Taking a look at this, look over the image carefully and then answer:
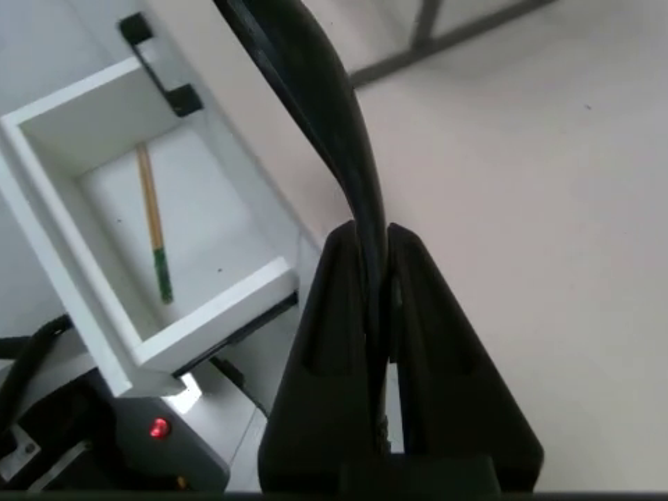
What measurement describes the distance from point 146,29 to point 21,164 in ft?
0.777

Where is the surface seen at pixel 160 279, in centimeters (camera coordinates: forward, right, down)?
(60.1, -23.0, 3.9)

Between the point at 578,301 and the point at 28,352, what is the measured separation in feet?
2.527

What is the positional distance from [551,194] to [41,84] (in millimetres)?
1233

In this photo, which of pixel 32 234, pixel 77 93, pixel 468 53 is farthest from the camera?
pixel 77 93

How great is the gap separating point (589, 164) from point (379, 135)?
0.105m

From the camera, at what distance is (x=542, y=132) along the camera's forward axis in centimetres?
22.3

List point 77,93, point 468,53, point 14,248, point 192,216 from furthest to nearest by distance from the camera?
1. point 14,248
2. point 192,216
3. point 77,93
4. point 468,53

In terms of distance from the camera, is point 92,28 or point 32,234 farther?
point 92,28

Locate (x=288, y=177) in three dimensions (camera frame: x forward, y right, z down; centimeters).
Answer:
(20.3, -2.1, -3.2)

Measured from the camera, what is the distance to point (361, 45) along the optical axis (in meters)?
0.224

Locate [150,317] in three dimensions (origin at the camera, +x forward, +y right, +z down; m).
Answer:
(0.567, -0.229, 0.085)

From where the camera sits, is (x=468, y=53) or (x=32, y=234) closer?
(x=468, y=53)

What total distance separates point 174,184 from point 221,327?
237mm

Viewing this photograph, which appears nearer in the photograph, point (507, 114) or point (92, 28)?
point (507, 114)

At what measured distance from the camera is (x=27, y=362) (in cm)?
68.7

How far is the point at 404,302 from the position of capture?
0.323 feet

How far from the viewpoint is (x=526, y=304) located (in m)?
0.194

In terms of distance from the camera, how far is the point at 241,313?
0.520 metres

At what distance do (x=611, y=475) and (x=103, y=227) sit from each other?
625 mm

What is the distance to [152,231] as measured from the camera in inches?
24.31

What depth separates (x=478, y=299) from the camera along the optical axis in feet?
0.631

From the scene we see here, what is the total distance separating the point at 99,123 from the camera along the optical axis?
572mm
